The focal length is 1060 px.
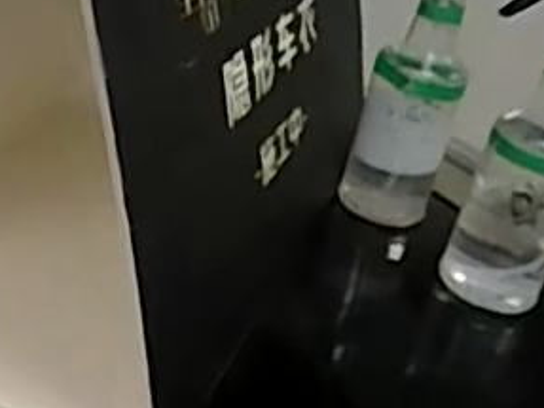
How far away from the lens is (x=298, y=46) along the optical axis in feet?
3.053

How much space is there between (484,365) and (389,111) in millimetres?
247

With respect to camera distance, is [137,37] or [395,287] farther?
[395,287]

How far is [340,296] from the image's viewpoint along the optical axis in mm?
1089

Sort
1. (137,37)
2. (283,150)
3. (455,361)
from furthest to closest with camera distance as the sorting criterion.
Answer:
(455,361) > (283,150) > (137,37)

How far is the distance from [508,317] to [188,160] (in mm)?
371

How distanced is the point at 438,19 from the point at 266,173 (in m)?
0.286

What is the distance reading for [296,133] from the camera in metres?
0.922

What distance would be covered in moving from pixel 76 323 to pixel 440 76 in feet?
1.338

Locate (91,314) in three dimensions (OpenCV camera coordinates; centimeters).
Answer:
(-15.2, 9.3, 89.3)

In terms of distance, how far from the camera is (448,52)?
1.044m

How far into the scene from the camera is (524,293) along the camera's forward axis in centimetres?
97.0

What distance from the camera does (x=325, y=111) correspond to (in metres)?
1.025

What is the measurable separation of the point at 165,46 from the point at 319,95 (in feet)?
1.085

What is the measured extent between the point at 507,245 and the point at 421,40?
21.9 cm

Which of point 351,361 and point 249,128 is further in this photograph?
point 351,361

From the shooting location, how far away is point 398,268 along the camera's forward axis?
1084 millimetres

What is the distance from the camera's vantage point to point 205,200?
0.790 meters

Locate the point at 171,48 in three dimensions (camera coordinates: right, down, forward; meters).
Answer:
(-0.066, -0.103, 0.700)

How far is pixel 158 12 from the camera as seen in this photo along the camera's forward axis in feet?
2.220

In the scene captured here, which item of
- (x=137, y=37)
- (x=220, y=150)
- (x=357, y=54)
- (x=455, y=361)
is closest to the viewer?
(x=137, y=37)

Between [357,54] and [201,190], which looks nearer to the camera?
[201,190]

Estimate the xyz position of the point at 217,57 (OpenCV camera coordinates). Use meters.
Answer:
(-0.038, -0.102, 0.740)
